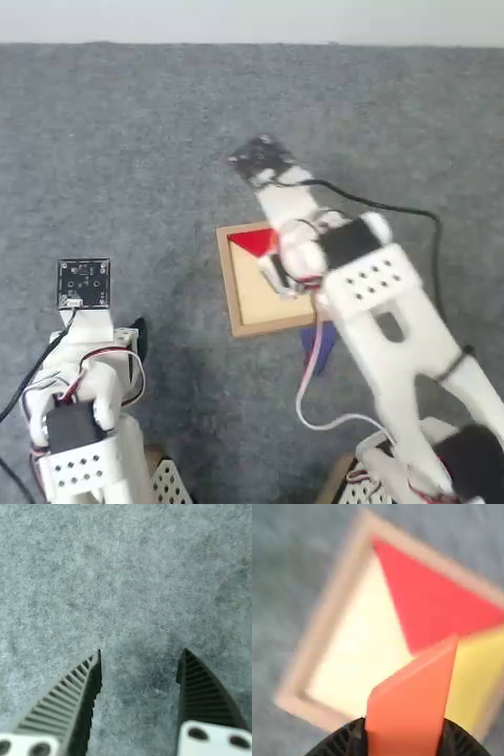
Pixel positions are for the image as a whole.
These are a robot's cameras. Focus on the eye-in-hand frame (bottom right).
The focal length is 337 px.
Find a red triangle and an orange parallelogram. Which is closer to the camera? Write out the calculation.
Red triangle: at (428, 601), depth ≈ 19.8 cm
Orange parallelogram: at (406, 709), depth ≈ 11.9 cm
Depths: 11.9 < 19.8
Closer to the camera: orange parallelogram
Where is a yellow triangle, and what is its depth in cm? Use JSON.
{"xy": [484, 668], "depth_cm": 20.3}
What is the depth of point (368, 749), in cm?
12.3
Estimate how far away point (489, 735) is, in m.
0.217
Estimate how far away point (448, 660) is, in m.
0.114
